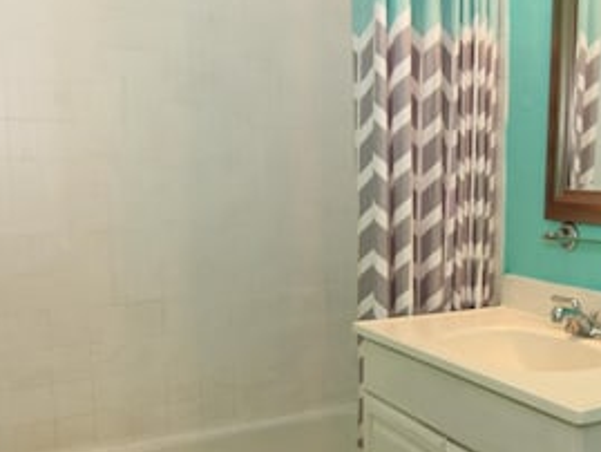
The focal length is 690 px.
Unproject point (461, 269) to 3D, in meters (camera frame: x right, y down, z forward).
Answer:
(0.47, 0.13, 1.93)

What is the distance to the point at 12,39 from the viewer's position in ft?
6.98

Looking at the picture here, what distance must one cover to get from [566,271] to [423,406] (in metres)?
0.58

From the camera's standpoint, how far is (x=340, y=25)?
8.15ft

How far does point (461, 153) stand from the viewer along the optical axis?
1.89 metres

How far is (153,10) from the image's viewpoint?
7.43 feet

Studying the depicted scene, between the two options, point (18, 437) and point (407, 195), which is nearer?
point (407, 195)

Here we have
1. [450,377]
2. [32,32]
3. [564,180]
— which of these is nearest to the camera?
[450,377]

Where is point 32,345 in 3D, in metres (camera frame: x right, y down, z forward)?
(-0.80, 0.37, 2.21)

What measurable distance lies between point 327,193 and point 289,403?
78cm

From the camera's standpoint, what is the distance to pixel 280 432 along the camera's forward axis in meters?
2.46

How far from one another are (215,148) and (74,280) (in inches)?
23.8

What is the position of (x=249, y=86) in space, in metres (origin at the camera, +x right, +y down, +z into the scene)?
(-0.16, -0.47, 2.38)

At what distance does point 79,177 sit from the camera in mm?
2218

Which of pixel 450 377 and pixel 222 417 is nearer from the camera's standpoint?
pixel 450 377

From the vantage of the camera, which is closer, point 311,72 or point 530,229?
point 530,229

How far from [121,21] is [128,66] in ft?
0.44

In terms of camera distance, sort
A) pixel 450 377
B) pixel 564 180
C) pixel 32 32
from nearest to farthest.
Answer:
pixel 450 377, pixel 564 180, pixel 32 32

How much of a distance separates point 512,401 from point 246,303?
1.34 meters

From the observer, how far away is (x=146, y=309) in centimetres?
232

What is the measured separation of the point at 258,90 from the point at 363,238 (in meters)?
0.79

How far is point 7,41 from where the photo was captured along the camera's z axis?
2.12 metres

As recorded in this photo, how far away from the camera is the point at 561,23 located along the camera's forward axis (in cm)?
173
